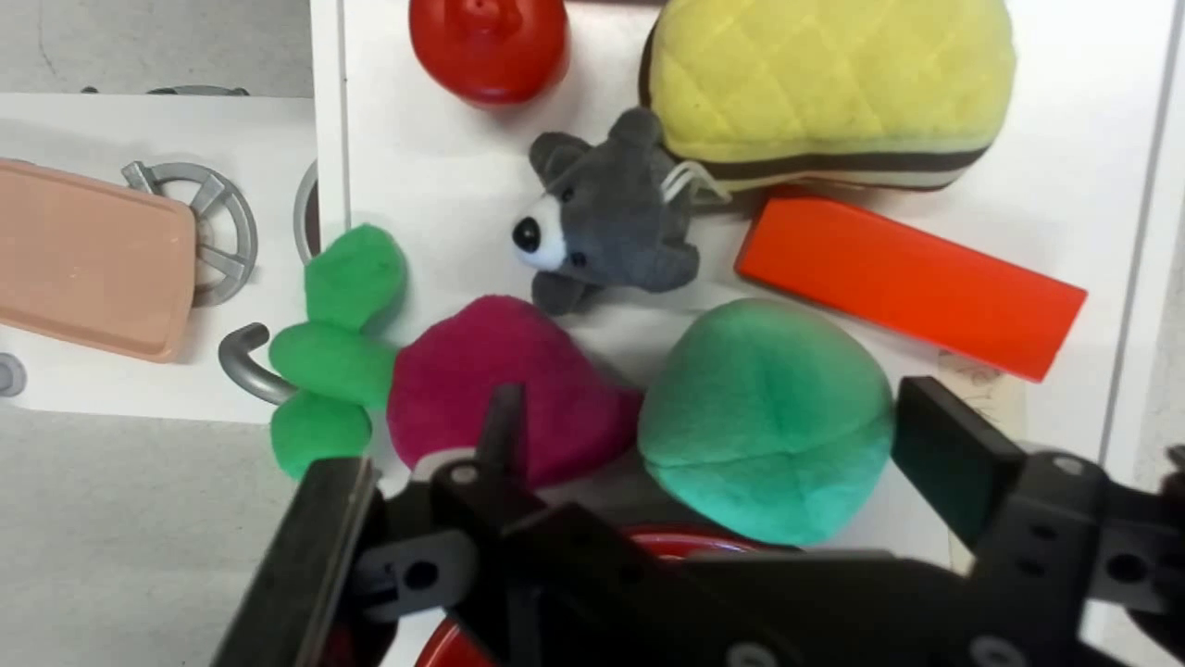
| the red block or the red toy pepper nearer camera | red toy pepper |
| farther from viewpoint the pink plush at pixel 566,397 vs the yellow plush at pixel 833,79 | pink plush |
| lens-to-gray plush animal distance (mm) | 161 |
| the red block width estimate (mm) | 29 |
